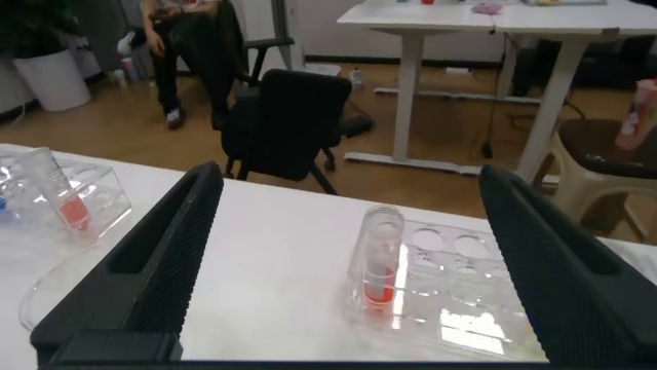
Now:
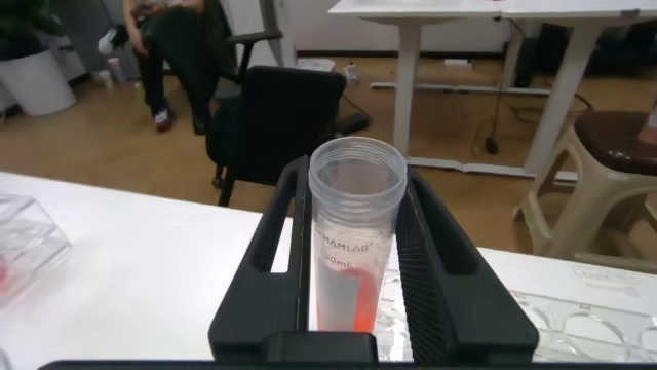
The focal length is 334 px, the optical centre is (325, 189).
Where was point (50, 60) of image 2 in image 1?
[69, 59]
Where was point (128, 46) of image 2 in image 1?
[145, 48]
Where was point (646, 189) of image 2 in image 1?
[621, 189]
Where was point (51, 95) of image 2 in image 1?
[68, 92]
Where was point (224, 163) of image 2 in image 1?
[238, 157]
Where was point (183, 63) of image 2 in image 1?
[204, 64]
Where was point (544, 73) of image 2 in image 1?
[540, 83]
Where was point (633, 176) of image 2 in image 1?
[608, 177]
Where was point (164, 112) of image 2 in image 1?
[176, 111]
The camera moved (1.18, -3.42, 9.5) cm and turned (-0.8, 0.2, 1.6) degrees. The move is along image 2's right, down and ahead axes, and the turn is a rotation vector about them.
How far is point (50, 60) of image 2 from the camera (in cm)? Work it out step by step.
In image 1: (69, 59)
Lens distortion: small
Corrected for the turn = (69, 59) rotated by (0.8, -0.2, -1.6) degrees = (62, 61)
Shift in x = 62 - 50 = 12 px
Pixels from centre = 62 - 325 = -263 px
Depth = (focal length * move right - pixels from centre * move ahead) / shift = (334 * 1.18 - (-263) * 9.5) / 12 = (394.12 - (-2498.5)) / 12 = 2892.62 / 12 = 241.1 cm
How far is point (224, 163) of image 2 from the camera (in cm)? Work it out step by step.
In image 1: (238, 157)
Lens distortion: small
Corrected for the turn = (238, 157) rotated by (0.8, -0.2, -1.6) degrees = (236, 155)
Shift in x = 236 - 224 = 12 px
Pixels from centre = 236 - 325 = -89 px
Depth = (focal length * move right - pixels from centre * move ahead) / shift = (334 * 1.18 - (-89) * 9.5) / 12 = (394.12 - (-845.5)) / 12 = 1239.62 / 12 = 103.3 cm
